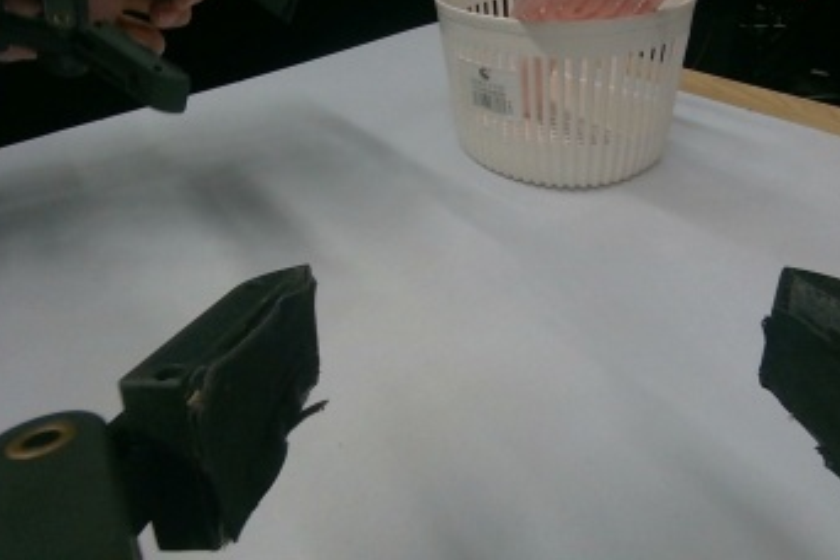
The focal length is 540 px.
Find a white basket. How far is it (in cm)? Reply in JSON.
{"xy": [563, 87], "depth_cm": 28.6}
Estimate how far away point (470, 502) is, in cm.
18.2
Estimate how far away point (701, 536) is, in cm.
16.8
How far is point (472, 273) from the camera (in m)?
0.28
